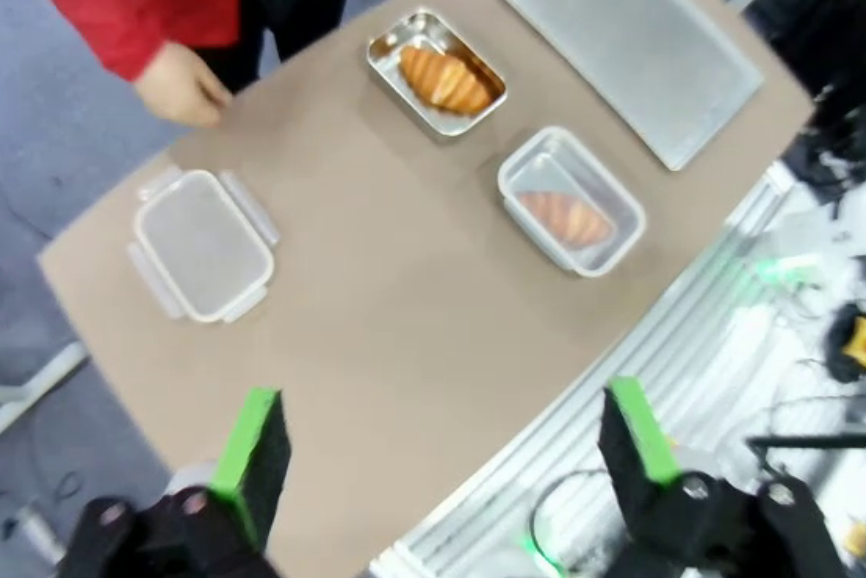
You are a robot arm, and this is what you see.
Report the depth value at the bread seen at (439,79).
About 75.1 centimetres

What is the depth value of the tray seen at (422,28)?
About 78.5 centimetres

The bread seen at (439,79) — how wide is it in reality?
About 7.5 centimetres

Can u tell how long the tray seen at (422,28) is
About 18.4 centimetres

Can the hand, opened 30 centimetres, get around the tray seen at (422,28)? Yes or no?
Yes

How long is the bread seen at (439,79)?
About 12.7 centimetres

